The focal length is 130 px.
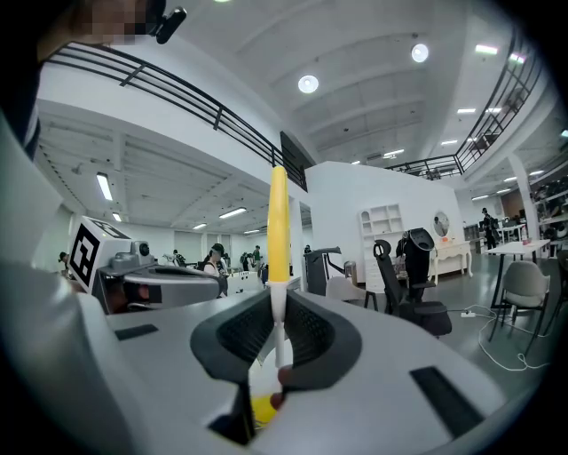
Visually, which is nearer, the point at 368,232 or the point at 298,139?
the point at 368,232

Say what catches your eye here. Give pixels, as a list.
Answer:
- upright brush (277, 222)

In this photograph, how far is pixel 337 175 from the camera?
3479mm

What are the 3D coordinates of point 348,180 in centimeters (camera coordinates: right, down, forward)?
(175.8, -119.2, 329.5)

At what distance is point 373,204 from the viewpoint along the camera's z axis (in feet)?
9.448

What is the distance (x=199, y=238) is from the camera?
6.272 m

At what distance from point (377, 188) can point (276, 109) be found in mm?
3813

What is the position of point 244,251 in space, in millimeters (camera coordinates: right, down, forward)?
(-2059, 1386, 7006)

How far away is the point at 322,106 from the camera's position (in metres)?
3.902

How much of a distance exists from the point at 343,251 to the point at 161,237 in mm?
7155

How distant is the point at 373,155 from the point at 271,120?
5.884 m

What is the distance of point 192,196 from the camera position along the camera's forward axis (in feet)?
9.961

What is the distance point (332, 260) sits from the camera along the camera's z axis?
224.4 centimetres

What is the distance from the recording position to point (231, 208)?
4.185 m

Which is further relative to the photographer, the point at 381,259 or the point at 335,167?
the point at 335,167

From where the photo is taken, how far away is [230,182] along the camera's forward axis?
239.5cm

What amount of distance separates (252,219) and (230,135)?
3979 millimetres

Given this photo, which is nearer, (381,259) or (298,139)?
(381,259)
